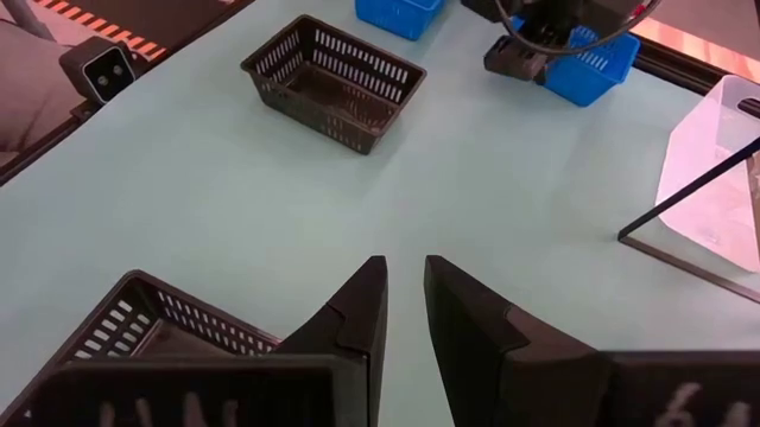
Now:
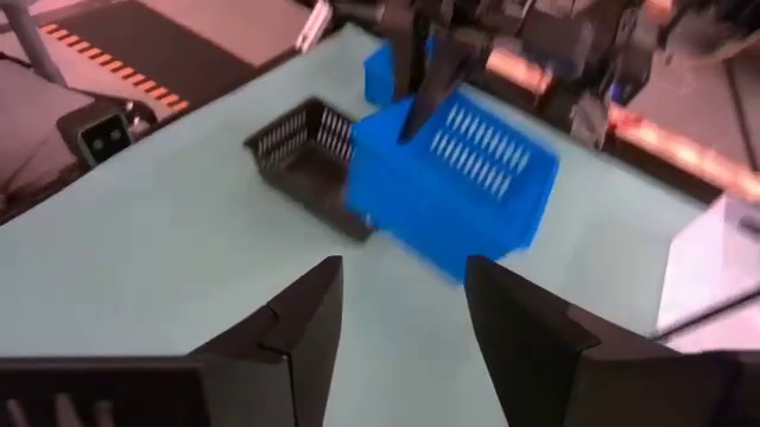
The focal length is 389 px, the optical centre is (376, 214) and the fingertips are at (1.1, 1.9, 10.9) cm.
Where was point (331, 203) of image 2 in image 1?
[336, 116]
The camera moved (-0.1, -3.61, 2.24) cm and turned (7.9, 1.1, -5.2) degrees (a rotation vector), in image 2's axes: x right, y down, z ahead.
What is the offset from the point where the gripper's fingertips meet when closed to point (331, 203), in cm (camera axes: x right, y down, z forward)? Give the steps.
In image 1: (336, 116)
Lens distortion: small
Corrected for the turn = (336, 116) rotated by (-7.9, -1.1, 5.2) degrees = (336, 168)
Parallax in y = 168 - 203 = -35 px
Pixels from centre = 168 - 214 = -46 px
Depth = (focal length * move down - pixels from centre * move ahead) / parallax = (389 * (-3.61) - (-46) * 2.24) / (-35) = (-1404.29 - (-103.04)) / (-35) = -1301.25 / (-35) = 37.2 cm
Right of the camera = (x - centre x) * depth / focal length = (331 - 376) * 37.2 / 389 = -4.3 cm
Down from the camera = (y - centre y) * depth / focal length = (203 - 214) * 37.2 / 389 = -1.1 cm
Offset = (right, down, depth) - fingertips = (-4.3, -1.1, 37.2) - (1.1, 1.9, 10.9) = (-5.4, -3.0, 26.3) cm
Between the fingers? no
